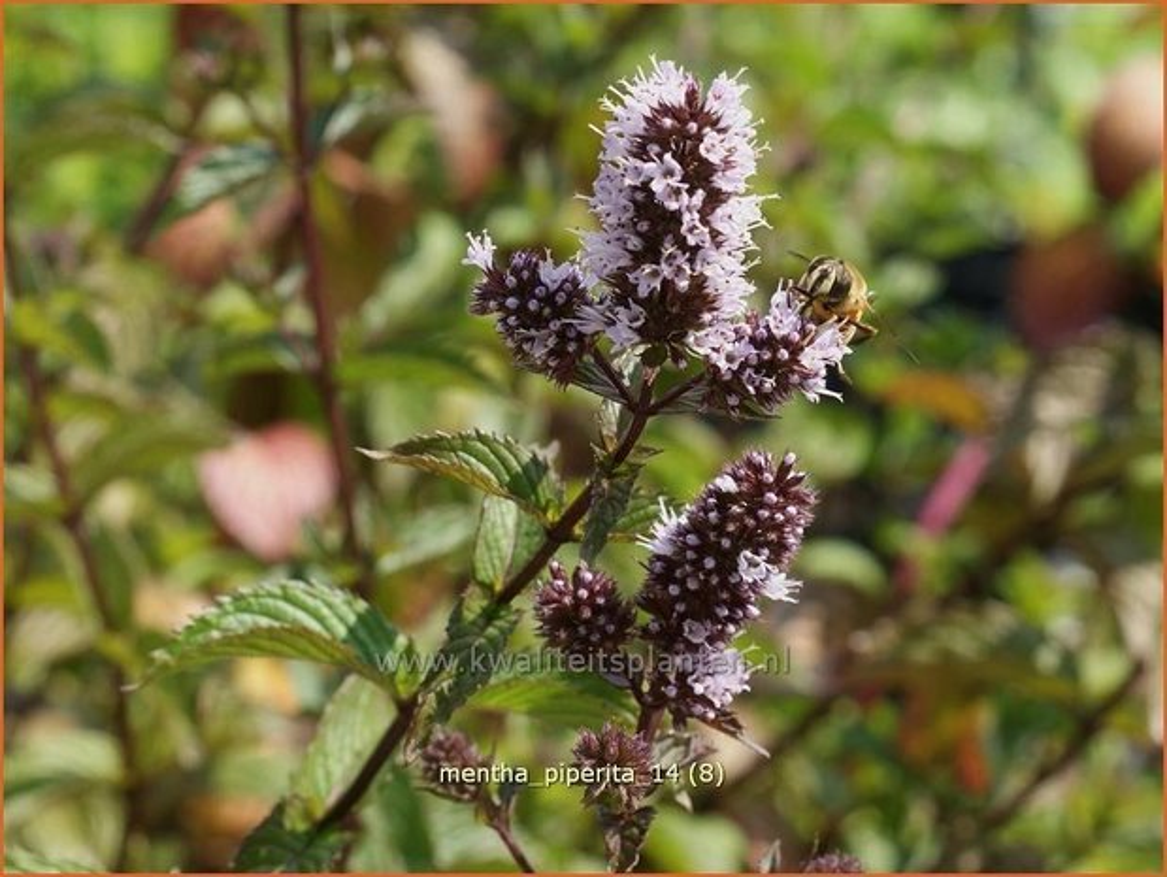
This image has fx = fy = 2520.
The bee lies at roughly 38.1 centimetres from the camera.
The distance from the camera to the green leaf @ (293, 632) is 37.7 centimetres.
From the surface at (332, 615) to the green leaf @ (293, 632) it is 0.9 centimetres.
